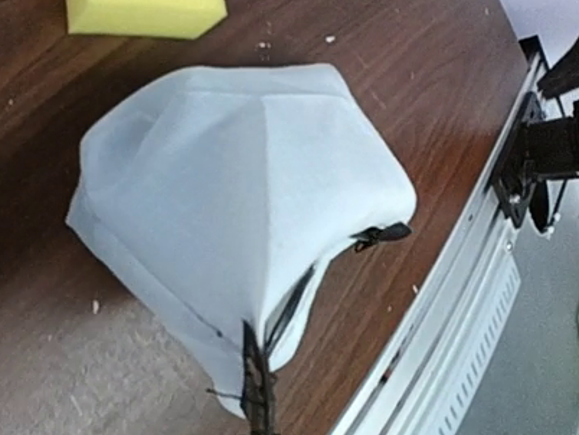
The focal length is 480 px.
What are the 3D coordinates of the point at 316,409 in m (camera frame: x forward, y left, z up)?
(0.270, -0.017, -0.113)

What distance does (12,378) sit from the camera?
0.16 metres

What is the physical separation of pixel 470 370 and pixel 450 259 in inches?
3.96

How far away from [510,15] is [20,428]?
713 mm

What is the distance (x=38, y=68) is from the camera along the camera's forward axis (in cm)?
18.2

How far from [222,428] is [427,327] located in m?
0.18

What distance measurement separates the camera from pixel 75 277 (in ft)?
0.61

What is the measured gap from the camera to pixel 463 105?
0.42 metres

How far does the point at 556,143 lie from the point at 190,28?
0.40 metres

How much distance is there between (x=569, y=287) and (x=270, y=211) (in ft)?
2.05

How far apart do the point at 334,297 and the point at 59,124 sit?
0.18 metres

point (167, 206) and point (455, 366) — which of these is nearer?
point (167, 206)

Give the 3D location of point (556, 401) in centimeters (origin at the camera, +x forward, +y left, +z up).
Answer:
(54.6, -35.5, -24.2)

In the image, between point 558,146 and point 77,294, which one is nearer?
point 77,294

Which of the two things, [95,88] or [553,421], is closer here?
[95,88]

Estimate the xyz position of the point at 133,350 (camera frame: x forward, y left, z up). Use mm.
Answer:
(201, 68, -59)

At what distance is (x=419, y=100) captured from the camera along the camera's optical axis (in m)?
0.37

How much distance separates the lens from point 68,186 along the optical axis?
7.43 inches

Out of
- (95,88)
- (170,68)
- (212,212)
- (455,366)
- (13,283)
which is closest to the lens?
(212,212)

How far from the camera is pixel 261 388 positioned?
3.78 inches

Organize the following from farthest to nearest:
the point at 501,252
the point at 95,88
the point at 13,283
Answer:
the point at 501,252 > the point at 95,88 > the point at 13,283

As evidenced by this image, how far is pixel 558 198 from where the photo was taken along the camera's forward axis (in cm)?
56.3

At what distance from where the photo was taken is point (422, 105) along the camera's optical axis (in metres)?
0.37
